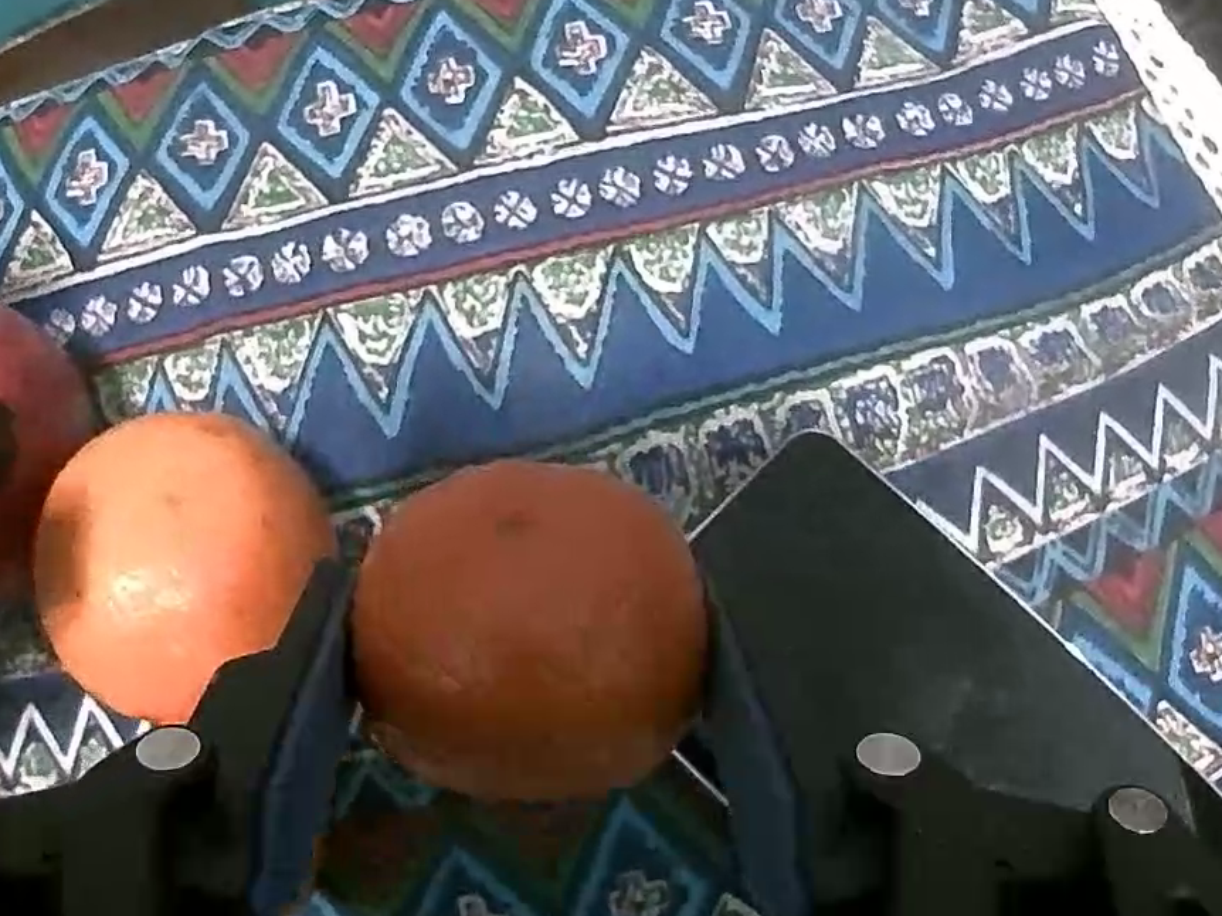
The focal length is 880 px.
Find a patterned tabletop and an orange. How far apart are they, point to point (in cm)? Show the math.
Patterned tabletop: pixel (849, 247), depth ≈ 21.0 cm
Orange: pixel (530, 630), depth ≈ 9.2 cm
Difference in the image plane ≈ 10.1 cm
Depth difference = 21.0 - 9.2 = 11.8 cm
Straight-line distance = √(difference in the image plane² + depth difference²) = √(10.1² + 11.8²) = 15.5 cm
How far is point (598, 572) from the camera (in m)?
0.096
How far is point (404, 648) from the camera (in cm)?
9.5
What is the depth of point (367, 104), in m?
0.225
